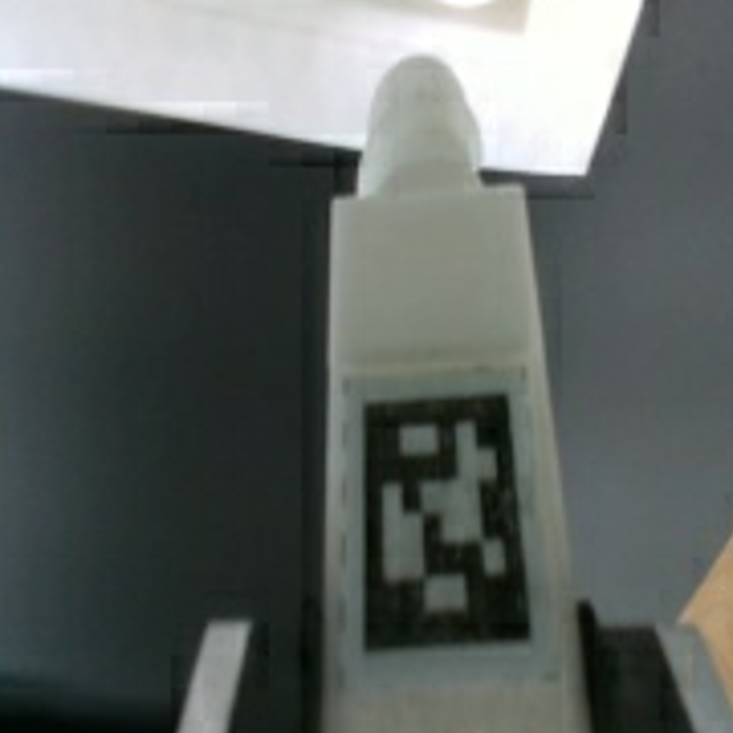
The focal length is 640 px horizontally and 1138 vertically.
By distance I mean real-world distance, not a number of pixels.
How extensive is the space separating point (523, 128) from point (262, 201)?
9.6cm

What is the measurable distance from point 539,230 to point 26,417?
218 mm

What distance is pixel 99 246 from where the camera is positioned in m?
0.238

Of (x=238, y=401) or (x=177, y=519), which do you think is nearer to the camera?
(x=238, y=401)

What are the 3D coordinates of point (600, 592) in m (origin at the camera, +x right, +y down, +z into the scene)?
(0.134, 0.073, 0.363)

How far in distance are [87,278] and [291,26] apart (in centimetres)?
12.3

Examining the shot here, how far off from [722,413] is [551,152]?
158 mm

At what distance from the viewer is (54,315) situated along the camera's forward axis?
0.837 feet

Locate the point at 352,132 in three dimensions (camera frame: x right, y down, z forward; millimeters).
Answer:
(-4, -36, 175)

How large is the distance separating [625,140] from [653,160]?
0.042ft

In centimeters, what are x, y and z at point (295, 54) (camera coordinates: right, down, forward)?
(-1.8, -4.5, 16.5)

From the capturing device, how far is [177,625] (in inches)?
14.85

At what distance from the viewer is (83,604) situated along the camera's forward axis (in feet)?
1.195

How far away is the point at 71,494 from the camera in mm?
313

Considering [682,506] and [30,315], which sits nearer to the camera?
[30,315]

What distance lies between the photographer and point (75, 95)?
17.1 cm

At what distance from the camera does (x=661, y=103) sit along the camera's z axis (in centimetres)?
20.6

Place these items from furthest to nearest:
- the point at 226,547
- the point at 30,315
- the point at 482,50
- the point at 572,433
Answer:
the point at 226,547
the point at 572,433
the point at 30,315
the point at 482,50

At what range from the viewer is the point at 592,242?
9.28 inches

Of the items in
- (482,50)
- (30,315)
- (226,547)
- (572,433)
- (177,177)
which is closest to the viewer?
(482,50)

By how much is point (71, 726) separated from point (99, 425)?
207mm

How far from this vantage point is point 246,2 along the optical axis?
158 millimetres
